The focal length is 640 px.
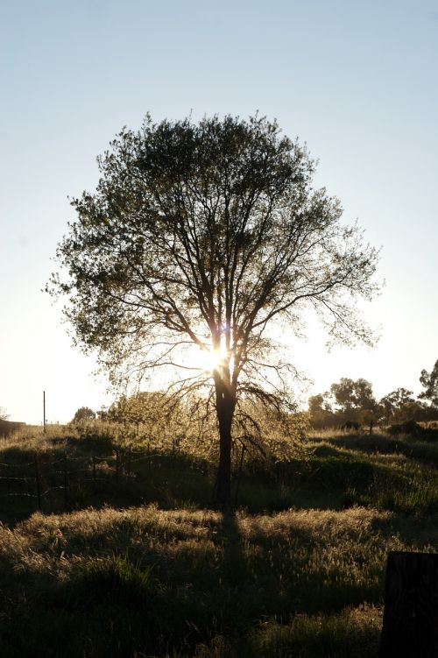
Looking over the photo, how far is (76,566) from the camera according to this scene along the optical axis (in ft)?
33.8

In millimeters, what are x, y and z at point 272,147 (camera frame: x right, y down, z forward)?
(1993, -6708, 23625)

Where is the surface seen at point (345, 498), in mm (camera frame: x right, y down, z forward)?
(4673, 6274, 23578)

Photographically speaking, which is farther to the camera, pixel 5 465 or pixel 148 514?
pixel 5 465

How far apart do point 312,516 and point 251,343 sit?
7.80 metres

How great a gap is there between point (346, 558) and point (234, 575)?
8.15 ft

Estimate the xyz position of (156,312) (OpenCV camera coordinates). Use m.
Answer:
(-2.29, -0.61, 23.36)

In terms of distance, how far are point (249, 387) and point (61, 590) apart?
48.7 ft

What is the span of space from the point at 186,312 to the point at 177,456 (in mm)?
10230

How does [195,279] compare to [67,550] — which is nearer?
[67,550]

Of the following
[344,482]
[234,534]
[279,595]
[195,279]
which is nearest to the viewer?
[279,595]

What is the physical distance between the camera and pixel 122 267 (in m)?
22.6

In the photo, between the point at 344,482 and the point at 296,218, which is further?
the point at 344,482

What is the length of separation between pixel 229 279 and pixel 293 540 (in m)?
11.7

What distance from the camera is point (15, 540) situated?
42.6 ft

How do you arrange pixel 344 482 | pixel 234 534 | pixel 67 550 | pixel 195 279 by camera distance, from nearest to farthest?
pixel 67 550, pixel 234 534, pixel 195 279, pixel 344 482

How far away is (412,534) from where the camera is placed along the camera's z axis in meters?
15.2

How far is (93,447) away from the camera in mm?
32969

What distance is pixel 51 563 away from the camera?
10.8 m

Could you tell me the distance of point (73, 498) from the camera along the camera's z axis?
2327 centimetres

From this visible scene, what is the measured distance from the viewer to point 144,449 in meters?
31.8

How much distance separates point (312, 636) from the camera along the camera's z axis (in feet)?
24.1

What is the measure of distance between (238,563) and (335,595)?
2.43m
